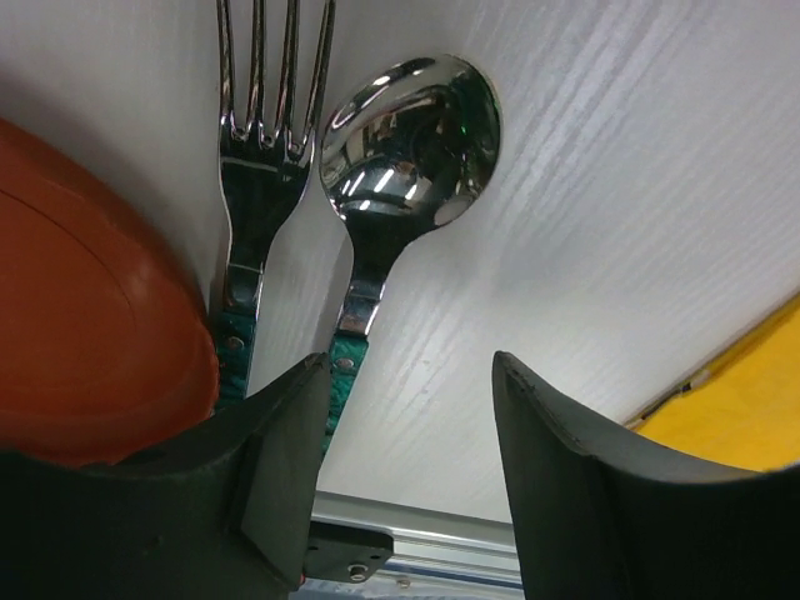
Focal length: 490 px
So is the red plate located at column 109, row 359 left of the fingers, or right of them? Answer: Left.
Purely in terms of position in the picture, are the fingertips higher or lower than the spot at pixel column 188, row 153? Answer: Lower.
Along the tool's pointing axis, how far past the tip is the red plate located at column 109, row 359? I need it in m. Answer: Roughly 0.02 meters.
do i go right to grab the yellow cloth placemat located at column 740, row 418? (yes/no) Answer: Yes.
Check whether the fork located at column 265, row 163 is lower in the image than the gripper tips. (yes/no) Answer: No.
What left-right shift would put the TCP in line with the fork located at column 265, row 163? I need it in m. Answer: 0.04 meters to the left.
